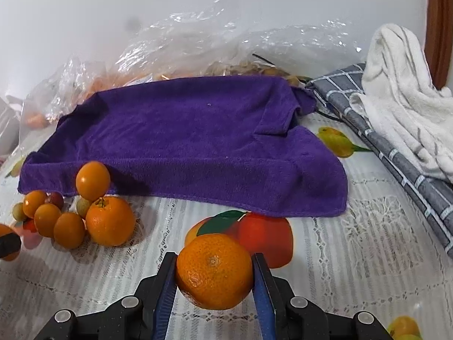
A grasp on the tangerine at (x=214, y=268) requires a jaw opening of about 3.5 cm.
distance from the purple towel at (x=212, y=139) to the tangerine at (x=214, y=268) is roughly 18.3 cm
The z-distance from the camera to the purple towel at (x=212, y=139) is 24.9 cm.
